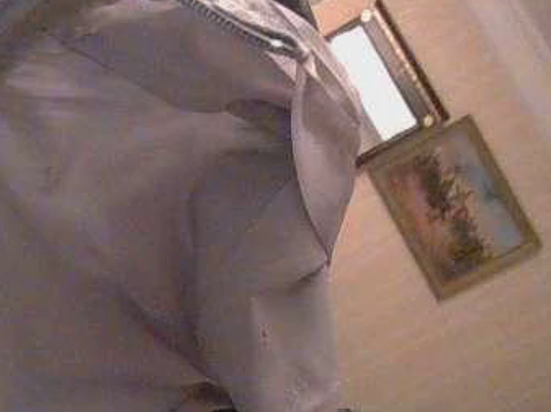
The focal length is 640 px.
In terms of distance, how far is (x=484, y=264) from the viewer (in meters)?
3.54

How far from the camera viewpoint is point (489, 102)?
11.823ft

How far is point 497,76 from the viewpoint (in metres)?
3.61

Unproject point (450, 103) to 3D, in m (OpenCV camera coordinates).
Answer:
(0.955, -0.551, 3.618)

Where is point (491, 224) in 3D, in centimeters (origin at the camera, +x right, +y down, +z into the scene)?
(117.9, 11.0, 355.0)

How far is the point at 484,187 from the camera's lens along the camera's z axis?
3.56m

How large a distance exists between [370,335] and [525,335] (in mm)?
845

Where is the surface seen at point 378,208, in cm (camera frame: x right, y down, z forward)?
(57.0, 2.1, 360.4)

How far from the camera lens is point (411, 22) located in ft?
12.02

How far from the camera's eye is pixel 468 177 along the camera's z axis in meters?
3.58

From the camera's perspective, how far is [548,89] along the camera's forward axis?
3588 millimetres

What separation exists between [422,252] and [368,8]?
1.37m

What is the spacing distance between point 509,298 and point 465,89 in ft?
3.85

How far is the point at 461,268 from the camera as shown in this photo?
3543mm

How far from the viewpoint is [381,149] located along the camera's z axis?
357.6 cm
